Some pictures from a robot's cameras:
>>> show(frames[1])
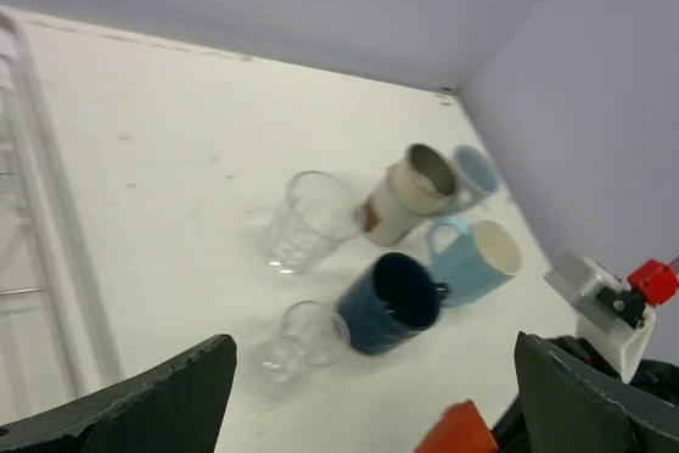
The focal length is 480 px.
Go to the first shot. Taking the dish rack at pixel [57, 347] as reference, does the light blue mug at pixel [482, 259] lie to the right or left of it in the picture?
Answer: Right
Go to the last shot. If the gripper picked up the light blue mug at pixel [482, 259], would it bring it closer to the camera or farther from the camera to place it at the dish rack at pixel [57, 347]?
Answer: Closer
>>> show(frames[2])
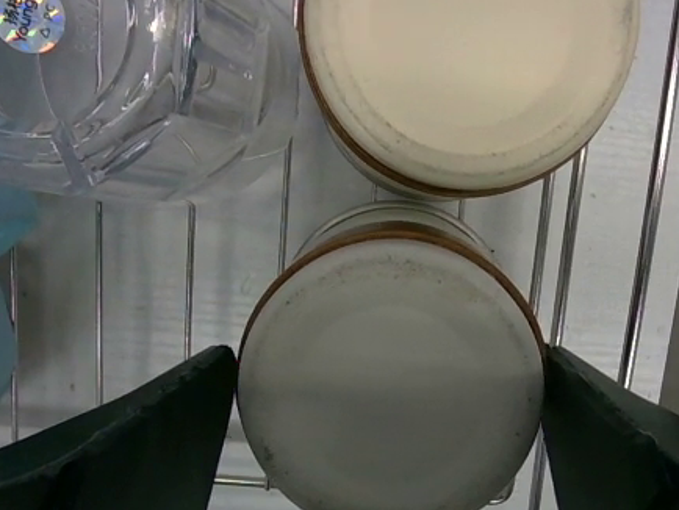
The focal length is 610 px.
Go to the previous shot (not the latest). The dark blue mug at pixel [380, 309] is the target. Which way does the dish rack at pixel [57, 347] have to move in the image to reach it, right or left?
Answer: Right
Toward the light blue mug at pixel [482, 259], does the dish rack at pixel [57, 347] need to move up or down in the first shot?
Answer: Up
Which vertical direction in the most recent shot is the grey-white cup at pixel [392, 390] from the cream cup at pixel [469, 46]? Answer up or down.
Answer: Down
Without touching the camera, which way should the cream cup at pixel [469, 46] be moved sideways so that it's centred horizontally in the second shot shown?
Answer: Left
